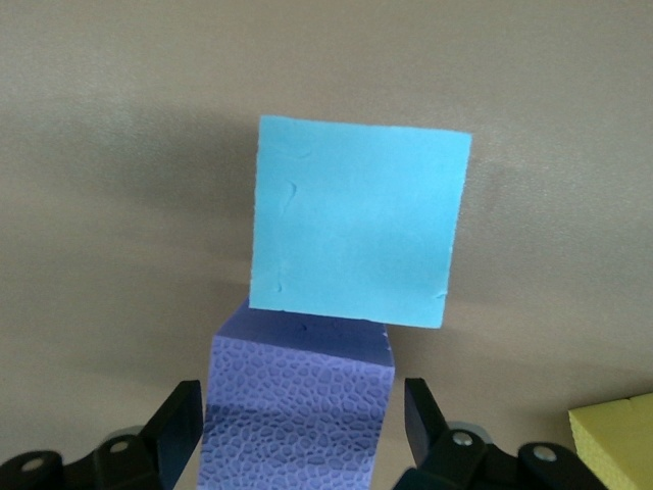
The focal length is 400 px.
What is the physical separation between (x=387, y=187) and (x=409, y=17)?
88 mm

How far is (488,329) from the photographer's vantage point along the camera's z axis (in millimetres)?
181

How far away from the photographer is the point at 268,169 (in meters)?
0.117

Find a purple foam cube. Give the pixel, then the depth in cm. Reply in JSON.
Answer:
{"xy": [299, 402], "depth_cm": 12.9}

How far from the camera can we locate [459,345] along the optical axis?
0.184 metres

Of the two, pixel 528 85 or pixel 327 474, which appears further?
pixel 528 85

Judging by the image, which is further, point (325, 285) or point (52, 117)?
point (52, 117)

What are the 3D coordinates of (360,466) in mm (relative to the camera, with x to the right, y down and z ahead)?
(11, 74, 132)

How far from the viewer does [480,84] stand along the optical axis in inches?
6.38

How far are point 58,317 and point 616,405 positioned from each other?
270 millimetres

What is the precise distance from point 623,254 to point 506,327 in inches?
2.32

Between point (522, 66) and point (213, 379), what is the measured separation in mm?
168

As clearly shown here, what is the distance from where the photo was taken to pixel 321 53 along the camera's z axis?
16.4cm

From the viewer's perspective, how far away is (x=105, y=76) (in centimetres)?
17.0

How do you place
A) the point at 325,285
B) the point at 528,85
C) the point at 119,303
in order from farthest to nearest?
the point at 119,303 → the point at 528,85 → the point at 325,285

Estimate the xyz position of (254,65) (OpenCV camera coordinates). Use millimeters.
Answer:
(-31, -76, 166)

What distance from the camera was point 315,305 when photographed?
0.123 meters

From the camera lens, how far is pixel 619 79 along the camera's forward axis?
158mm
